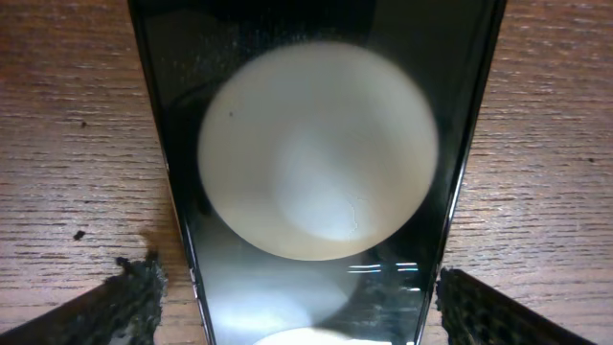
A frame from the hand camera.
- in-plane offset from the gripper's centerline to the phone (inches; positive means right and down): 0.7, 0.3
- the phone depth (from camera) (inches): 3.9
